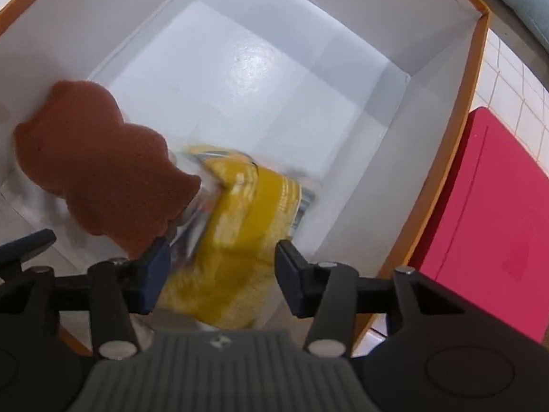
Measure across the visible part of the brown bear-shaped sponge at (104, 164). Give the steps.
Actual size ≈ 6.5 cm
Opposite edges: (67, 205), (140, 125)
Size in the image = sqrt((140 - 67)^2 + (205 - 125)^2) = 108 px
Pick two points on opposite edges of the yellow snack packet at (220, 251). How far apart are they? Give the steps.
Actual size ≈ 9.1 cm
Opposite edges: (195, 318), (254, 162)
Size in the image = sqrt((254 - 195)^2 + (318 - 162)^2) = 167 px
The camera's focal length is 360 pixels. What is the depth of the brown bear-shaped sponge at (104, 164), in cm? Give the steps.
Depth = focal length * actual size / size in the image = 360 * 6.5 / 108 = 21.7 cm
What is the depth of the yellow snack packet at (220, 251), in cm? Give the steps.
Depth = focal length * actual size / size in the image = 360 * 9.1 / 167 = 19.6 cm
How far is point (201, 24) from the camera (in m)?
0.271
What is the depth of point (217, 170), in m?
0.191
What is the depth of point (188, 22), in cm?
27.0
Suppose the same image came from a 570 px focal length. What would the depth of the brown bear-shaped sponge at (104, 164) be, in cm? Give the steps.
Depth = focal length * actual size / size in the image = 570 * 6.5 / 108 = 34.3 cm
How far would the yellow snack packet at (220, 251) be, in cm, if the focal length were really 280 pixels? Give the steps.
Depth = focal length * actual size / size in the image = 280 * 9.1 / 167 = 15.3 cm
